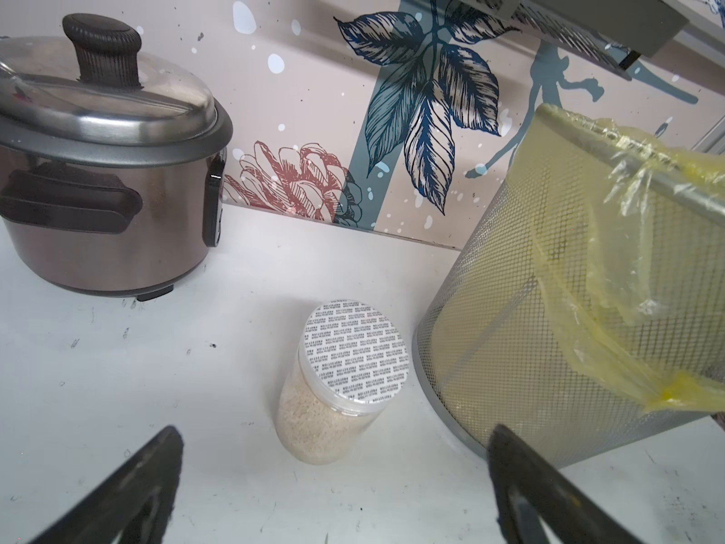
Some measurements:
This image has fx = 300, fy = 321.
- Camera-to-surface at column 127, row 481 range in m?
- about 0.068 meters
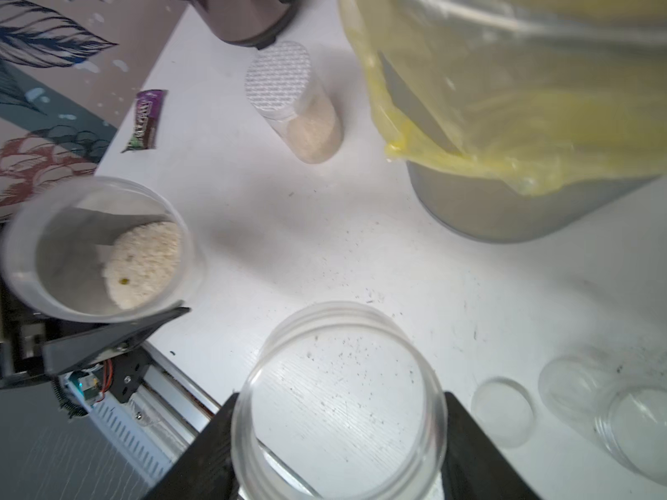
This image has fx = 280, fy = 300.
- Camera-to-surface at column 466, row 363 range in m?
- about 0.305 meters
